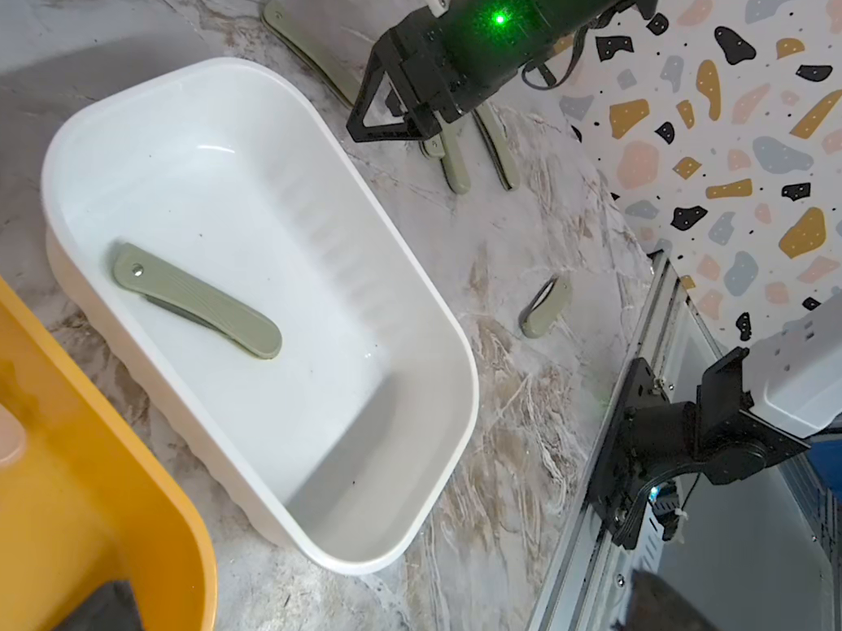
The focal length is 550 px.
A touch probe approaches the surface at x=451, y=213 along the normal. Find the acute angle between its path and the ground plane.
90°
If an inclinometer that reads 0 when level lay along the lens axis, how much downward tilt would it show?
43°
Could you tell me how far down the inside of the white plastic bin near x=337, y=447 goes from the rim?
2.4in
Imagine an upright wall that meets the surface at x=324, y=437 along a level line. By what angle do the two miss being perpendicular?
2°
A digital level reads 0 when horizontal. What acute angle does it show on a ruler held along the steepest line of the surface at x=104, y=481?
82°
